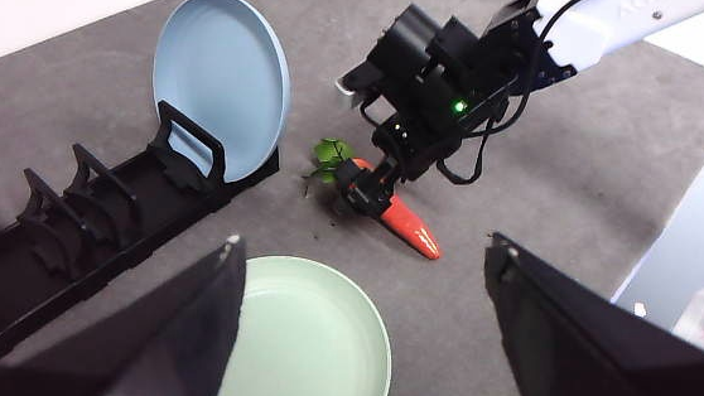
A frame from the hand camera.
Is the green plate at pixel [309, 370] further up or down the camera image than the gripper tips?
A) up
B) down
B)
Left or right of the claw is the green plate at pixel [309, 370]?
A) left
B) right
A)
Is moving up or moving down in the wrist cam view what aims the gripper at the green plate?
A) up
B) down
B)
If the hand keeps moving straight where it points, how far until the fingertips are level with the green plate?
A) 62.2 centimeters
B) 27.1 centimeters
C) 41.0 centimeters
B)
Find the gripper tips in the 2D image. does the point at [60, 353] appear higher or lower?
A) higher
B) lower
B)
